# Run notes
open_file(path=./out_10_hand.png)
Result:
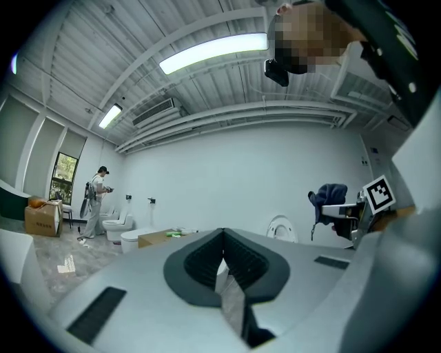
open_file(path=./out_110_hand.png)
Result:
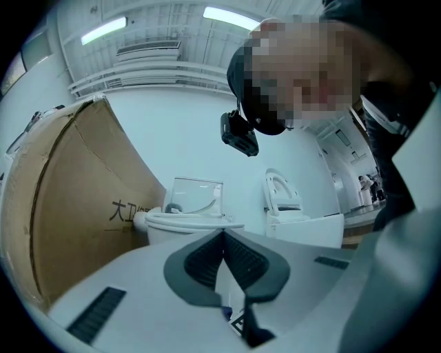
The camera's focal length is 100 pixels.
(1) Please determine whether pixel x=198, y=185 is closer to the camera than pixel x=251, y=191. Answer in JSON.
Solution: {"value": true}
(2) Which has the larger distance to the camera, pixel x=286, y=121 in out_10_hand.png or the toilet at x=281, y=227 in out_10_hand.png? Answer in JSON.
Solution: {"value": "pixel x=286, y=121 in out_10_hand.png"}
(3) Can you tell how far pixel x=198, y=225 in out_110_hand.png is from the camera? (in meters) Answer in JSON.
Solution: {"value_m": 0.21}
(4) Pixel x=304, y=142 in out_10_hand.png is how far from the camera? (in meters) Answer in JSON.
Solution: {"value_m": 1.41}
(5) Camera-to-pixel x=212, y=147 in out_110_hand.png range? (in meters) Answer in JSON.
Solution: {"value_m": 1.14}
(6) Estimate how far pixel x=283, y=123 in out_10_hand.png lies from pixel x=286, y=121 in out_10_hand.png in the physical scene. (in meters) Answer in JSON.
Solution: {"value_m": 0.07}
